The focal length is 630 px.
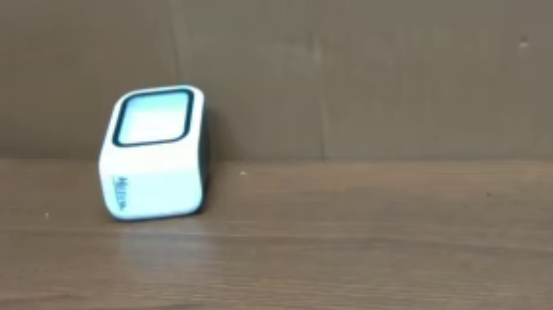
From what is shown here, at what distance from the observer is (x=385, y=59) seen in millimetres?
599

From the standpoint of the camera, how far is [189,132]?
1.903 feet

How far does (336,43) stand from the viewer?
1.994ft

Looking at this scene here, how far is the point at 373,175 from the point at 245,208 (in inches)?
5.06

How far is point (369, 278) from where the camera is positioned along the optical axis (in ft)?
1.471

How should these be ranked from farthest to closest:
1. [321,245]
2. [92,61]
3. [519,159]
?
1. [92,61]
2. [519,159]
3. [321,245]

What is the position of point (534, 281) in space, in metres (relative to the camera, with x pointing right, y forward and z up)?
(0.177, 0.417, -0.087)

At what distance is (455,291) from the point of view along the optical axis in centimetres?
42.0

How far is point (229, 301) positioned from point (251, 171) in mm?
227

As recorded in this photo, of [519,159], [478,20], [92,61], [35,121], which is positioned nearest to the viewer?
[478,20]

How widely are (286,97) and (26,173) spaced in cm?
31.4

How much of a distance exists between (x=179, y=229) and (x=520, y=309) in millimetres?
292

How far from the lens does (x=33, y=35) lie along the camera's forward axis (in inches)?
28.09

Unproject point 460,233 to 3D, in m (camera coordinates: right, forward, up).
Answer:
(0.146, 0.486, -0.062)

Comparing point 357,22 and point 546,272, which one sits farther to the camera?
point 357,22

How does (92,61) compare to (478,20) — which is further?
(92,61)

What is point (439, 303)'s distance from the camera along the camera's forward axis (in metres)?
0.409

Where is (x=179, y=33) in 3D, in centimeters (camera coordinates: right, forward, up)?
(-9.8, 65.6, 12.3)

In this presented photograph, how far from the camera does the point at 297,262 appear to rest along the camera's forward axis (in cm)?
48.1

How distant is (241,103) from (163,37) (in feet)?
0.343

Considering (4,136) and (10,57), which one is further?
(4,136)

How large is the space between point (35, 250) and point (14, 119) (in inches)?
10.71

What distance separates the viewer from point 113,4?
0.667 m
